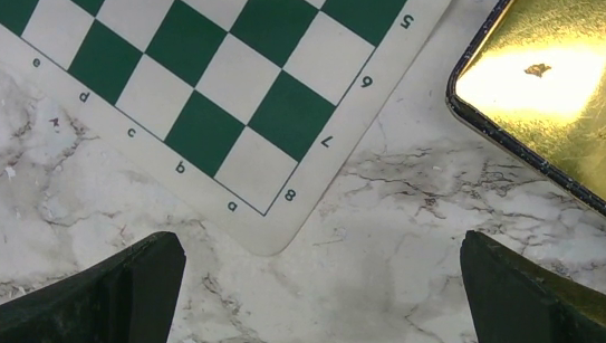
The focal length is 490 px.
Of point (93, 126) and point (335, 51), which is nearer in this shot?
point (335, 51)

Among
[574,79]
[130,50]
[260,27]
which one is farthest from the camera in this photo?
[130,50]

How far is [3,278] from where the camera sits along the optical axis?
32.8 centimetres

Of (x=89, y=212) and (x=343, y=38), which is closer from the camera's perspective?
(x=343, y=38)

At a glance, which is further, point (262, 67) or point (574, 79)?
point (262, 67)

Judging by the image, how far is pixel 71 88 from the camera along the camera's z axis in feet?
0.986

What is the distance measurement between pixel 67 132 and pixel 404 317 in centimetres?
23.0

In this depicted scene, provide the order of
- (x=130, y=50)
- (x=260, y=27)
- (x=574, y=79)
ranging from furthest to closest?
1. (x=130, y=50)
2. (x=260, y=27)
3. (x=574, y=79)

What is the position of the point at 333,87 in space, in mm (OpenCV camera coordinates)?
(17, -45, 261)

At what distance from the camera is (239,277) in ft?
0.941

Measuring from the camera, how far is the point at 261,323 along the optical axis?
28.6 centimetres

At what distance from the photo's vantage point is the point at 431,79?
0.250 m

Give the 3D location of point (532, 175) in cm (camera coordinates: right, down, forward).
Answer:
(11.9, 0.2, 24.2)

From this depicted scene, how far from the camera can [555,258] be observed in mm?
243

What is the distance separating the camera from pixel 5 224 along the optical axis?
0.323 metres

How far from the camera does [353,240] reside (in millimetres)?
268

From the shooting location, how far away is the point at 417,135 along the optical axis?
25.4 centimetres

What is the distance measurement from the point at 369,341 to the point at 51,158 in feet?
0.732

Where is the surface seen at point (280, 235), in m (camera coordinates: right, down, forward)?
(-0.012, 0.036, 0.277)

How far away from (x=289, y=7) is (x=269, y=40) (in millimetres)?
21

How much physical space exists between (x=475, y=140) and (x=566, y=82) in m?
0.051

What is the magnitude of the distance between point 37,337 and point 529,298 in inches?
3.50

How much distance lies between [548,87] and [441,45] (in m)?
0.057
